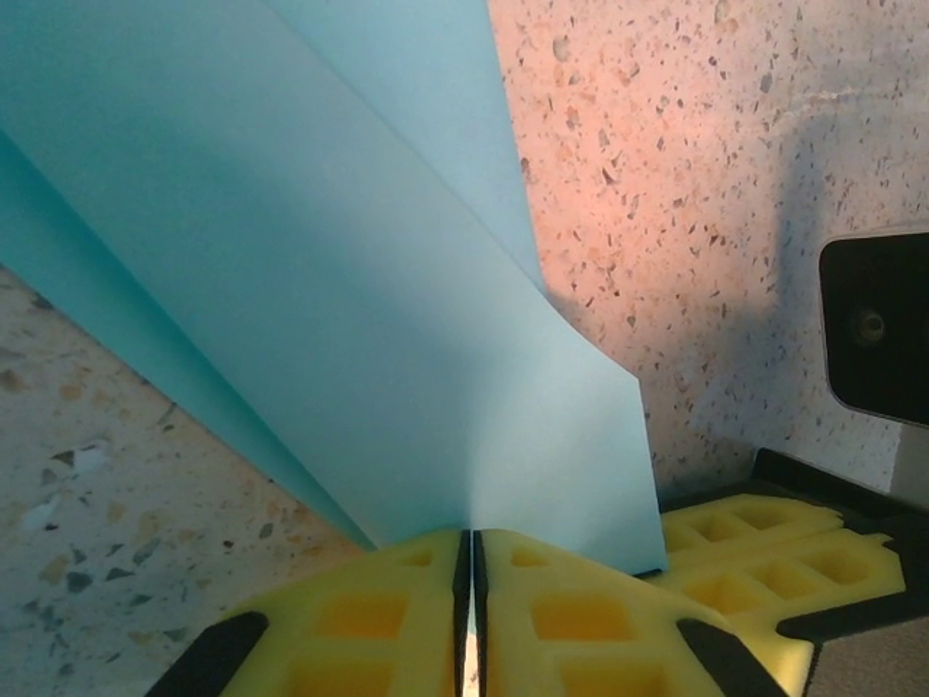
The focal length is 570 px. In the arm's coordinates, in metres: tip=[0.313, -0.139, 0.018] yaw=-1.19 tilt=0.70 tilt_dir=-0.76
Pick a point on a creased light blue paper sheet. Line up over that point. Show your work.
Creased light blue paper sheet: at (350, 294)
Spot straight below the gripper: (440, 532)
Offset right in the image ≈ -0.016 m
Offset up in the image ≈ 0.044 m
Image right, in the arm's axes = (cos(yaw), sin(yaw)) = (cos(-1.19), sin(-1.19)) = (0.372, -0.928)
Image up, in the arm's axes = (-sin(yaw), cos(yaw)) = (0.928, 0.372)
Move = offset right · image right + offset up · image up = -0.016 · (0.372, -0.928) + 0.044 · (0.928, 0.372) = (0.035, 0.031) m
Target = tip + move = (0.313, -0.139) + (0.035, 0.031) = (0.348, -0.108) m
Length of the move = √(0.035² + 0.031²) = 0.047 m
Lined up to begin with (within 0.02 m)? 0.047 ≥ 0.02, so no
